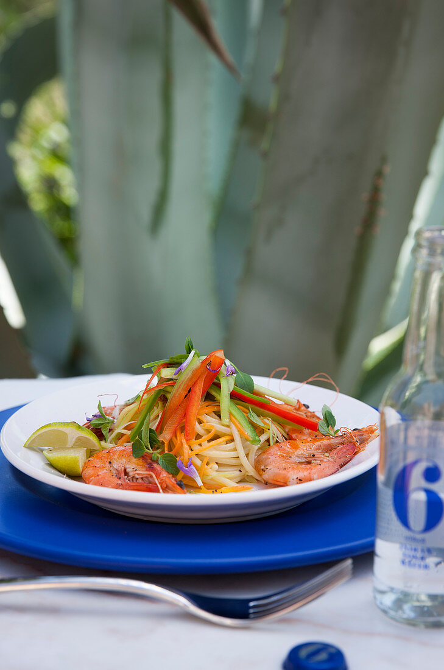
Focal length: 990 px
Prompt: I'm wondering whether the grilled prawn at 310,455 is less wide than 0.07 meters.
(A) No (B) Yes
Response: B

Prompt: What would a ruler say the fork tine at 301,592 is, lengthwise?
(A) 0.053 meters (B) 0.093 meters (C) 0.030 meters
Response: A

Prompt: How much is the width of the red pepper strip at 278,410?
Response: 0.008 meters.

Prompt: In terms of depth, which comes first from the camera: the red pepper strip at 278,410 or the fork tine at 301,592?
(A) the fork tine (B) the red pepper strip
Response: A

